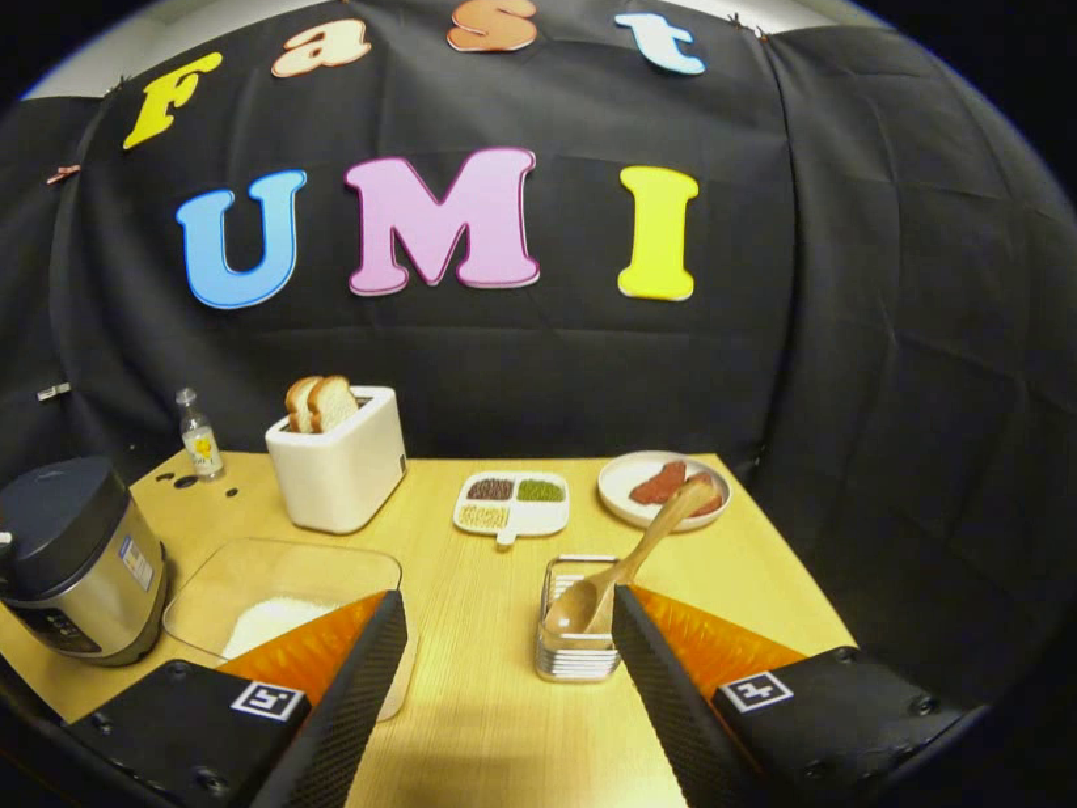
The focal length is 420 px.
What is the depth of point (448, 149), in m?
0.640
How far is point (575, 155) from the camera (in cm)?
66.5
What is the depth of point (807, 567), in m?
0.766
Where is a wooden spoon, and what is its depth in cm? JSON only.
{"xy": [579, 609], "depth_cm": 31.8}
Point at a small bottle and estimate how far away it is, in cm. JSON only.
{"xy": [194, 426], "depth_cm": 61.7}
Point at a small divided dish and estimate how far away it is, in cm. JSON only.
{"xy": [515, 502], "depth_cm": 59.6}
